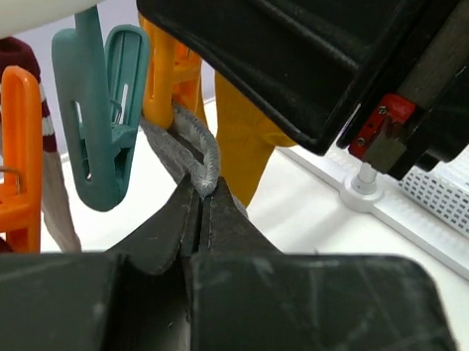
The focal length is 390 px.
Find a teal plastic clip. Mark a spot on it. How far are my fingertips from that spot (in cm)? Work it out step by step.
Where the fingertips would meet: pixel (205, 181), depth ~ 14.9 cm
Teal plastic clip: pixel (100, 79), depth ~ 10.1 cm
Ahead = object depth - fingertip depth = 10.1 - 14.9 = -4.8 cm
Right of the fingertips ~ -2.6 cm
Down from the fingertips ~ -3.2 cm
Straight-line distance = sqrt(ahead**2 + right**2 + down**2) = sqrt((-4.8)**2 + (-2.6)**2 + (-3.2)**2) = 6.3 cm
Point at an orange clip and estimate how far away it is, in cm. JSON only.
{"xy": [175, 64], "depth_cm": 13.9}
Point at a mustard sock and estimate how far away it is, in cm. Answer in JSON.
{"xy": [248, 138], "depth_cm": 17.9}
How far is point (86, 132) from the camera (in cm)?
11.2
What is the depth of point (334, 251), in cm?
50.5
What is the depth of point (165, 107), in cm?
14.2
